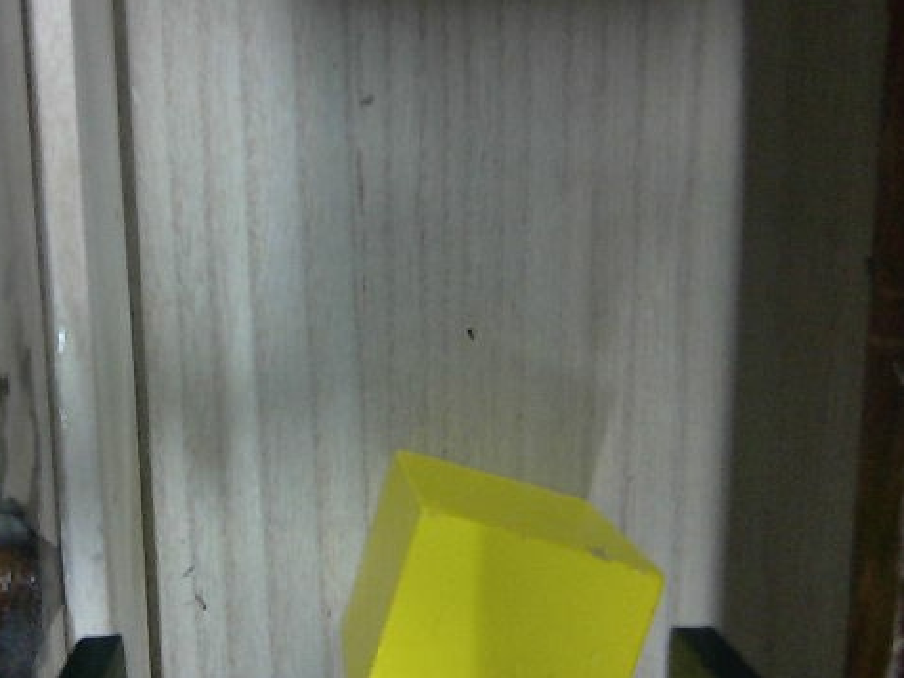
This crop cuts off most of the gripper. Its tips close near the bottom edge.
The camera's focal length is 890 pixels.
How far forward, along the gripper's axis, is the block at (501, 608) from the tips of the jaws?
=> 14 millimeters
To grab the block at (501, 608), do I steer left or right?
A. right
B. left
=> A
